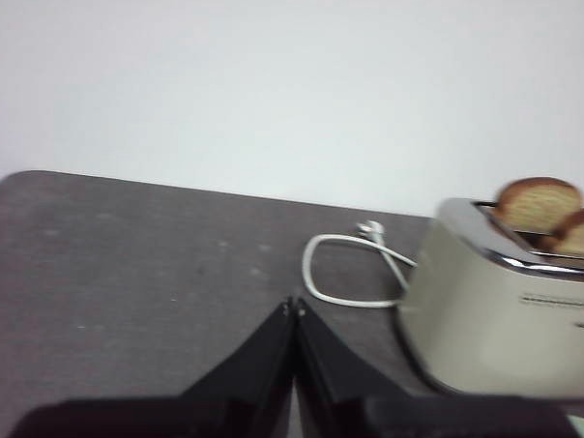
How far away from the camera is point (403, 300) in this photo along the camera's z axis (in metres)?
0.55

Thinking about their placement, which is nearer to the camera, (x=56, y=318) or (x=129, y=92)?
(x=56, y=318)

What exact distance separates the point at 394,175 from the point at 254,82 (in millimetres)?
332

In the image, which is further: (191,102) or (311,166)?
(311,166)

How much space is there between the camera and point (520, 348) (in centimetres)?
42.8

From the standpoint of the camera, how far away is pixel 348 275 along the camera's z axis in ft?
2.18

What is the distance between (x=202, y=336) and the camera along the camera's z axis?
48.9 centimetres

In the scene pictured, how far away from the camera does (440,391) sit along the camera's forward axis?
0.47 m

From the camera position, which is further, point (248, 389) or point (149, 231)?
point (149, 231)

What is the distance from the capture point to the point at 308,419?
0.10 metres

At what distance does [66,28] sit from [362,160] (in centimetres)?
55.3

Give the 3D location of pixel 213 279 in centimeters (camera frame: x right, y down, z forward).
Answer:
(-10.6, 8.2, 59.1)

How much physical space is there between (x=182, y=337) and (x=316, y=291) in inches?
7.80

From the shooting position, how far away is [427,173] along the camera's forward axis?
891 mm

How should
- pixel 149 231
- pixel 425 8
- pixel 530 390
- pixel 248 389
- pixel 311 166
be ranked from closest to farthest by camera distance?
pixel 248 389
pixel 530 390
pixel 149 231
pixel 425 8
pixel 311 166

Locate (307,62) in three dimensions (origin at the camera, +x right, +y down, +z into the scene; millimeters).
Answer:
(28, -271, 765)

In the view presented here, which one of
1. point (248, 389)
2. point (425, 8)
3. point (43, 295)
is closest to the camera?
point (248, 389)

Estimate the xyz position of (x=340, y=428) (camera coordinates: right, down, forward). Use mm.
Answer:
(7, 32, 66)

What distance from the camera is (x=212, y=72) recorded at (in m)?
0.76

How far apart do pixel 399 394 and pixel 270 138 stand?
767 millimetres

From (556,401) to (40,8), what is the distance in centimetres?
88.8

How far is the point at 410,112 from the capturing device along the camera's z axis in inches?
32.48

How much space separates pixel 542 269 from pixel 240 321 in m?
0.32
